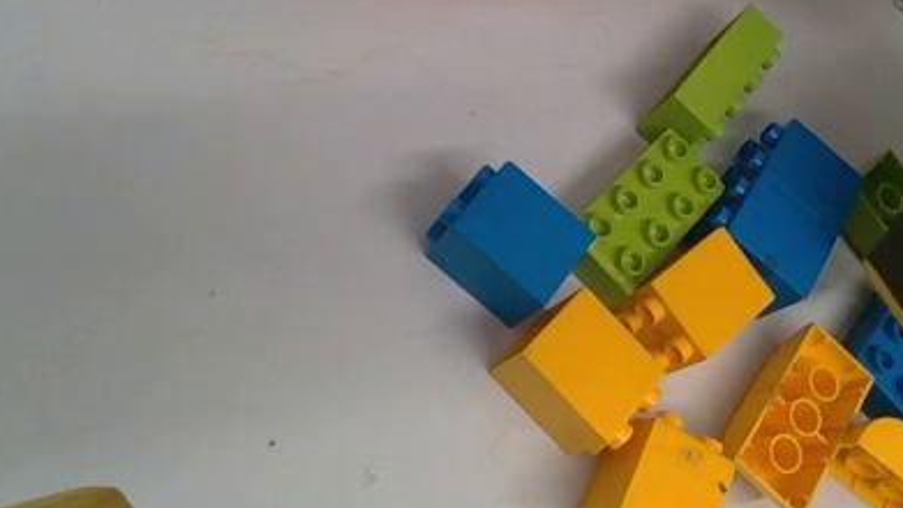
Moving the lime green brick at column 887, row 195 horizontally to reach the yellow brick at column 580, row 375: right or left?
left
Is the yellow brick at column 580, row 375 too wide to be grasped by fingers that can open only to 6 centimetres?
no
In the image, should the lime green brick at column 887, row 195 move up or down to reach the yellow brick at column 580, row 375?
down
